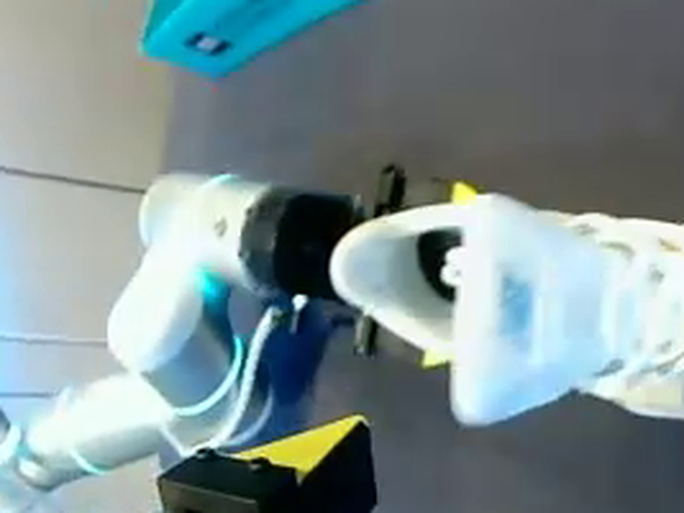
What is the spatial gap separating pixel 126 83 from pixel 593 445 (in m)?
1.888

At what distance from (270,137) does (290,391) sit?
0.286 m

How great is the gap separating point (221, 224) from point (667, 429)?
1.195ft

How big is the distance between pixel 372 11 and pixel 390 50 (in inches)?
2.52

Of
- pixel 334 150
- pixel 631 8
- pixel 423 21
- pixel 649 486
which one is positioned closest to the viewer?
pixel 649 486

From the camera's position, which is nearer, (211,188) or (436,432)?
(436,432)

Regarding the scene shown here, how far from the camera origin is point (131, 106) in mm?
1823

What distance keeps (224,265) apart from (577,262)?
0.317 meters

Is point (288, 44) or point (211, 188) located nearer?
point (211, 188)

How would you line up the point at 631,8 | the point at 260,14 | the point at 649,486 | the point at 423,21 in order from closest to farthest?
1. the point at 649,486
2. the point at 631,8
3. the point at 423,21
4. the point at 260,14

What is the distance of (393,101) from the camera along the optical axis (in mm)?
467

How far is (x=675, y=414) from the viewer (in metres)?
0.210

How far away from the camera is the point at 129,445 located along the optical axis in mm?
508

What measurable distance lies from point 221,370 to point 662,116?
1.355 ft

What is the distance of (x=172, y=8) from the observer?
0.734 meters

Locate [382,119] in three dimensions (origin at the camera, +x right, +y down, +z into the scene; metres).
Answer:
(0.033, -0.121, 0.474)

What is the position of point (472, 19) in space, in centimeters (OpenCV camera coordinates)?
(9.6, -19.4, 40.3)

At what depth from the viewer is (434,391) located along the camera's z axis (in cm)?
40.7

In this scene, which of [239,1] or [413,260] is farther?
[239,1]

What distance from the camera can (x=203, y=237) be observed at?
0.463 meters

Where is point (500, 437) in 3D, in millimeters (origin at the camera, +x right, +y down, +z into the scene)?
(105, 129, 356)

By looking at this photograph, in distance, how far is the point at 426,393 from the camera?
0.413 metres

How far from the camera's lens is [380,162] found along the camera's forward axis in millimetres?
472
